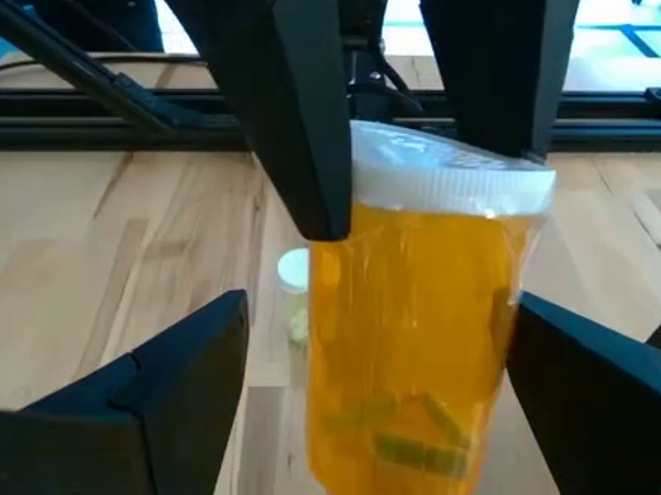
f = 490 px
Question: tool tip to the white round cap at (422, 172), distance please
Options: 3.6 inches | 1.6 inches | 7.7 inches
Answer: 1.6 inches

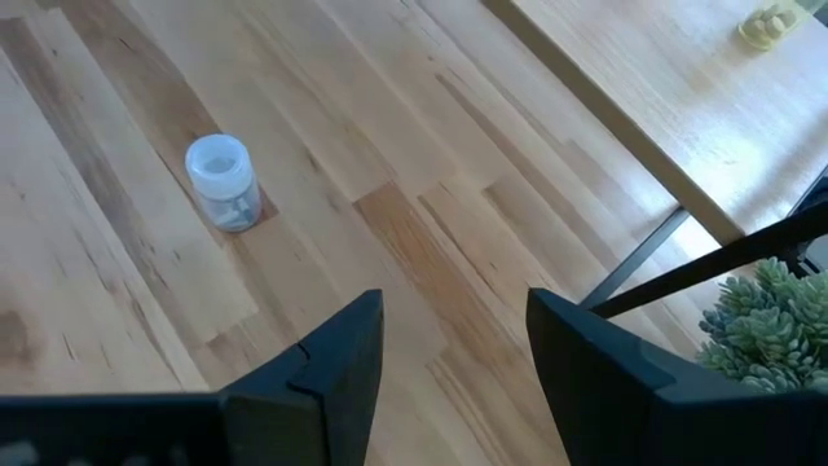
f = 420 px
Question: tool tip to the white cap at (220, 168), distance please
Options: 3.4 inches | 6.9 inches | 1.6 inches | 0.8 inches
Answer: 6.9 inches

